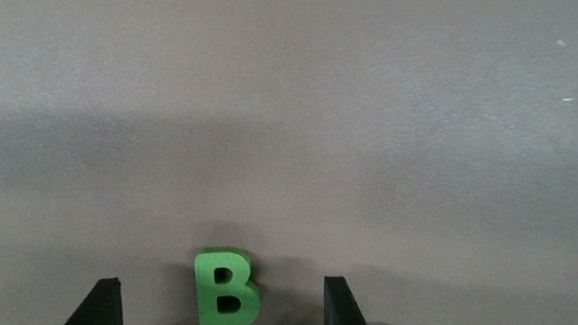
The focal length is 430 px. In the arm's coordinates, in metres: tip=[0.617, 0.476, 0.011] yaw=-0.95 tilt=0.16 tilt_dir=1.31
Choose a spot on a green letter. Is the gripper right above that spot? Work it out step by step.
Green letter: pixel (227, 293)
Spot straight below the gripper: (224, 286)
Gap right in the picture ≈ 0.001 m
Gap up in the picture ≈ -0.003 m
Picture right, in the arm's axes = (cos(yaw), sin(yaw)) = (cos(-0.95), sin(-0.95)) = (0.582, -0.813)
Picture up, in the arm's axes = (-sin(yaw), cos(yaw)) = (0.813, 0.582)
Move = gap right × picture right + gap up × picture up = 0.001 × (0.582, -0.813) + (-0.003) × (0.813, 0.582) = (-0.002, -0.003) m
New position = tip + move = (0.617, 0.476) + (-0.002, -0.003) = (0.615, 0.473) m
Distance to move = √((-0.002)² + (-0.003)²) = 0.004 m
Lined up (within 0.02 m)? 0.004 < 0.02, so yes
